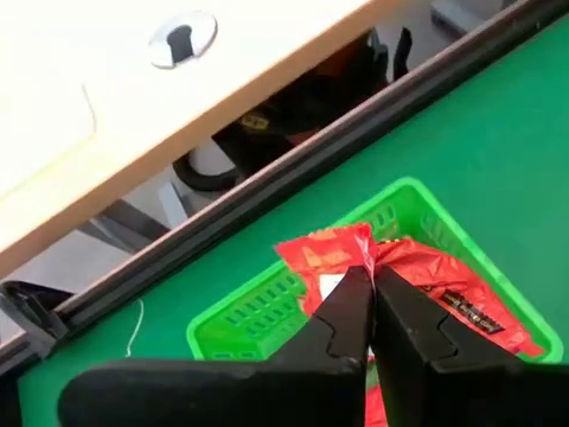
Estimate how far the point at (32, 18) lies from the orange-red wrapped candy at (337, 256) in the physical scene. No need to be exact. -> approximately 56cm
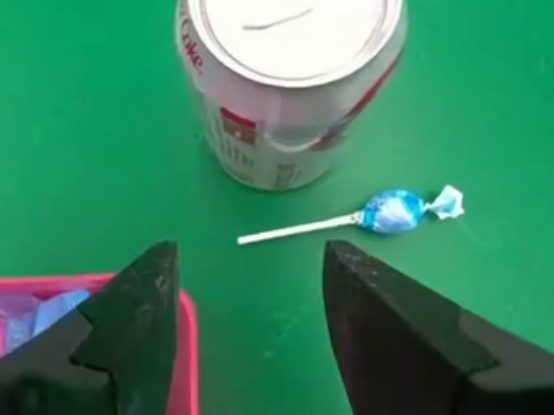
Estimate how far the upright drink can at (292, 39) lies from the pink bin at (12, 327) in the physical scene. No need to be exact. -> approximately 16cm
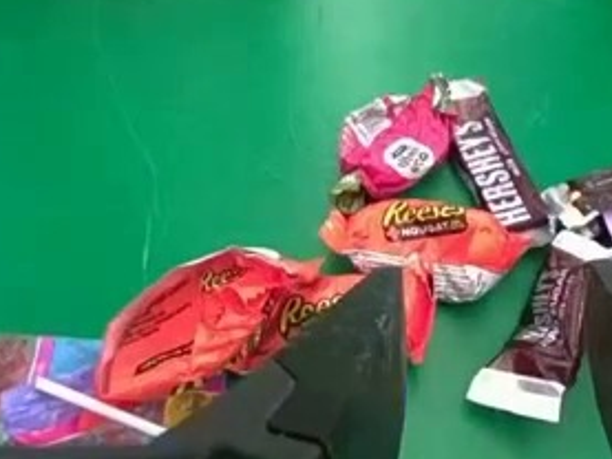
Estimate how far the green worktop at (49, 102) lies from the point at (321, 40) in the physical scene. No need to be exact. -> approximately 12cm
